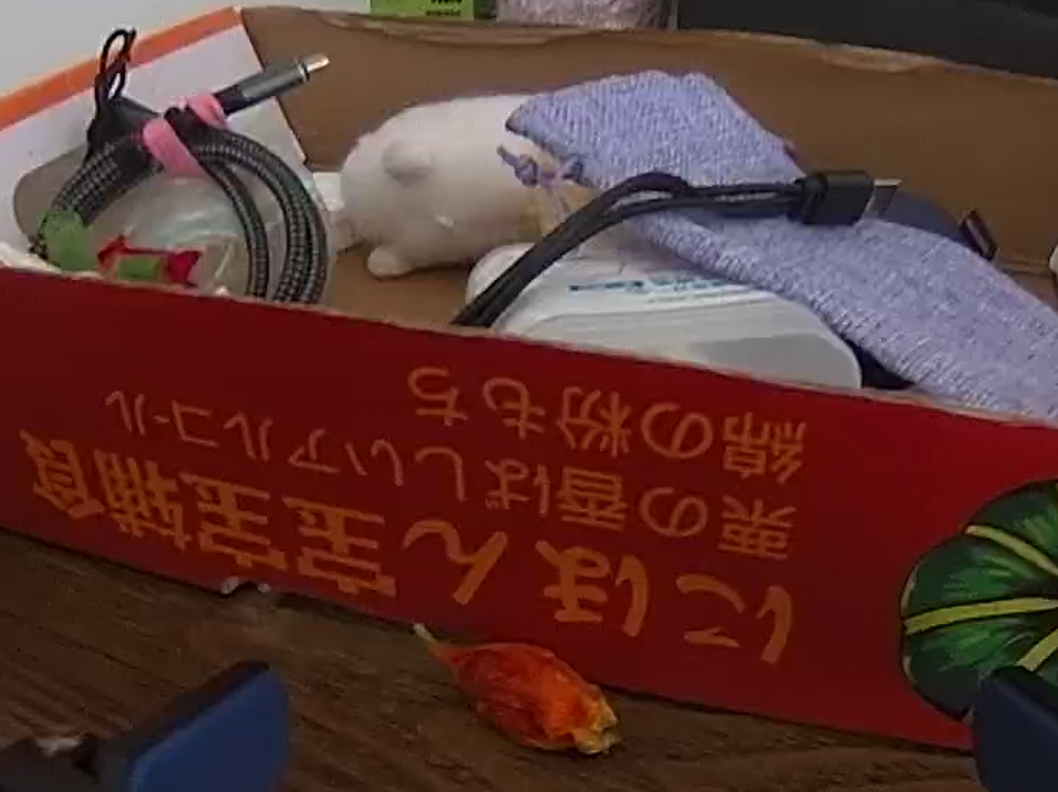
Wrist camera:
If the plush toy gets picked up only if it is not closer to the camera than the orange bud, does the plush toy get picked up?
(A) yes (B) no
(A)
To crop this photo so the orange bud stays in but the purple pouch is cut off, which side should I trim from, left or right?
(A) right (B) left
(A)
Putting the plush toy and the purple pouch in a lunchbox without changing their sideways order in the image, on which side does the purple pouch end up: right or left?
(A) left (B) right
(B)
